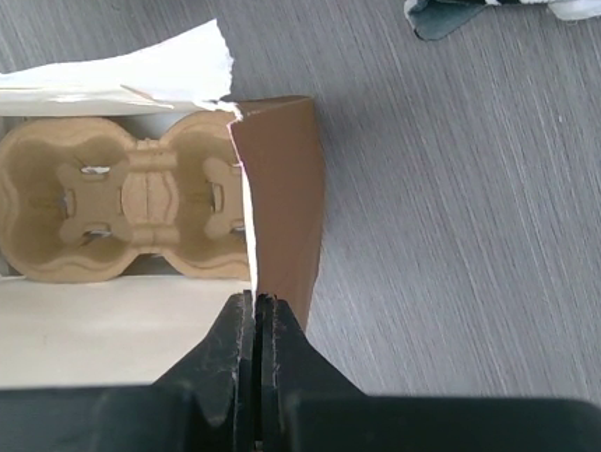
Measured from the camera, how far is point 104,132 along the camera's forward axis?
1.027 ft

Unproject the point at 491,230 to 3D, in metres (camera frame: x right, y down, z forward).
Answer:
(0.132, 0.003, 0.388)

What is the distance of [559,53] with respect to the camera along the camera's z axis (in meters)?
0.365

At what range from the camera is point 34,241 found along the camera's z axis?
0.340 meters

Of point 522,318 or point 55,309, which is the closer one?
point 55,309

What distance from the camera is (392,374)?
1.348 ft

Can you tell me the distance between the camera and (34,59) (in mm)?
381

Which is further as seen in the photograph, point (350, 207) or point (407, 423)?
point (350, 207)

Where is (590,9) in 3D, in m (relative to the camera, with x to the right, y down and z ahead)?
(0.162, -0.121, 0.317)

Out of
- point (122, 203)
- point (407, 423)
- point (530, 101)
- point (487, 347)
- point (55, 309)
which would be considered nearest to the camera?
point (407, 423)

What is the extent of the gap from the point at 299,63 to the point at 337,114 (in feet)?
0.139

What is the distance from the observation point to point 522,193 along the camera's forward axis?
0.382 meters

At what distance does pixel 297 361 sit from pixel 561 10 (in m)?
0.310

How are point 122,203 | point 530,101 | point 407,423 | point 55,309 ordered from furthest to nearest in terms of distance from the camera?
point 530,101, point 122,203, point 55,309, point 407,423

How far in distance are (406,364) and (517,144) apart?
0.174 m

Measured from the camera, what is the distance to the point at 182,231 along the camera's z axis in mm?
332

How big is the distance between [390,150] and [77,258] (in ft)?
0.723

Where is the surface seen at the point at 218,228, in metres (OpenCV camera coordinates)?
(-0.052, 0.002, 0.343)

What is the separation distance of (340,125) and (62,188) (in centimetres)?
19.0

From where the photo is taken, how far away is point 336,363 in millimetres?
412

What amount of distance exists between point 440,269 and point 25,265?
0.280 m

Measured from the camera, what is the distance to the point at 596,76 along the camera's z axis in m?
0.366

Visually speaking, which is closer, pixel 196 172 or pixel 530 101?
pixel 196 172
